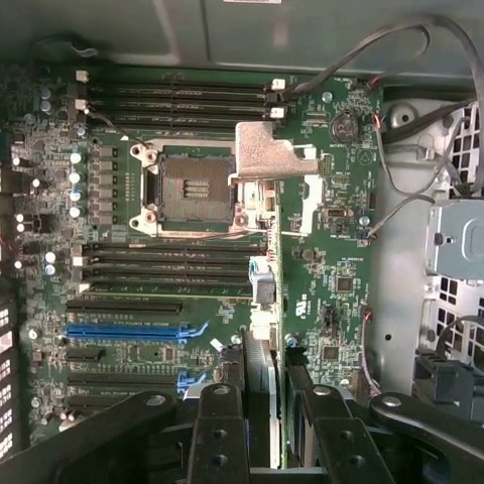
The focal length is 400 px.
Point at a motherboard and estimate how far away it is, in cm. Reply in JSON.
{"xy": [193, 216], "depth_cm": 31.2}
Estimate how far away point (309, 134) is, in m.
0.310
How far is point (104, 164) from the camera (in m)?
0.305
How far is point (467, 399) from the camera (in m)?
0.256
